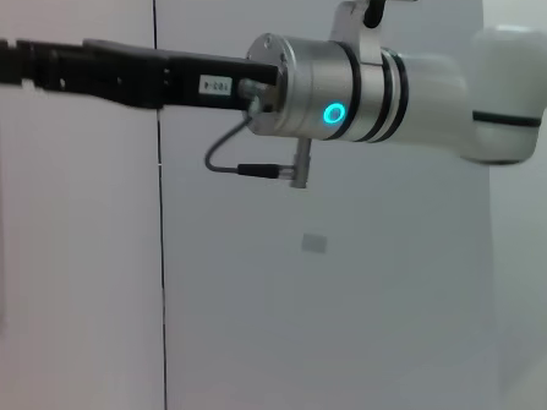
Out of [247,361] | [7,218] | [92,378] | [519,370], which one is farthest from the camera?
[519,370]

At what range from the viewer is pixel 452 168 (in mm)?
826

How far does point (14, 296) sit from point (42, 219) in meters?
0.08

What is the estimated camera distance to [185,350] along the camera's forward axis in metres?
0.91

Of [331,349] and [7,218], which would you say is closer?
[7,218]

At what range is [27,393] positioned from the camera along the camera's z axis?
68.2cm

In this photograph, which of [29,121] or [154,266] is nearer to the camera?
[29,121]

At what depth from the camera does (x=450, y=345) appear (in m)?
0.82

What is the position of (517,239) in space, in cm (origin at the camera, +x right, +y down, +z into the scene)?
(72.9, 10.3, 221.8)

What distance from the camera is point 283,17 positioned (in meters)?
0.89

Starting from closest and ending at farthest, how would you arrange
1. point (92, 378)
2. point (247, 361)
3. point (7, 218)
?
1. point (7, 218)
2. point (92, 378)
3. point (247, 361)

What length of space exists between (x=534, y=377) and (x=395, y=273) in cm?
156.1

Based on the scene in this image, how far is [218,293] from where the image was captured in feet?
2.96

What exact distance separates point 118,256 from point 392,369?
1.089 feet

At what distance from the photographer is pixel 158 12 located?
942mm

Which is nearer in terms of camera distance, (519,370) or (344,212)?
(344,212)

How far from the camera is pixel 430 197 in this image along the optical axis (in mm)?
831

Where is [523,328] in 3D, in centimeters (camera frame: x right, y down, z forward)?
(74.5, 37.0, 221.0)

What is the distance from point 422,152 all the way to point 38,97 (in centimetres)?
40.9

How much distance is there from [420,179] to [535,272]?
1.51 metres

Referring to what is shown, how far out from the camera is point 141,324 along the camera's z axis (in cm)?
87.5

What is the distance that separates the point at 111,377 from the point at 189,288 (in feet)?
0.49

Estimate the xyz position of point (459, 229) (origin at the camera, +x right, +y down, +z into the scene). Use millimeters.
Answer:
(206, 27, 820)
